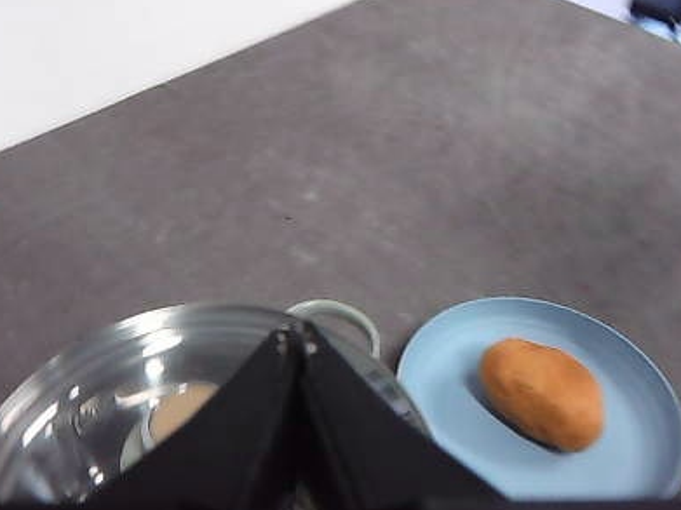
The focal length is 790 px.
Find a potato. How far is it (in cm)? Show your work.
Location: (544, 392)
Endpoints: (522, 433), (563, 352)
Size in the image = sqrt((563 - 522)^2 + (433 - 352)^2) = 91 px
Actual size ≈ 6.4 cm
Distance from the camera = focal length * actual size / size in the image = 790 * 6.4 / 91 = 55.6 cm
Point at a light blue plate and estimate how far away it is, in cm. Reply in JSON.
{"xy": [640, 453], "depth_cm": 55.6}
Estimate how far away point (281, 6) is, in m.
1.050
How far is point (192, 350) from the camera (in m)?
0.475
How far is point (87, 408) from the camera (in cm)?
44.7
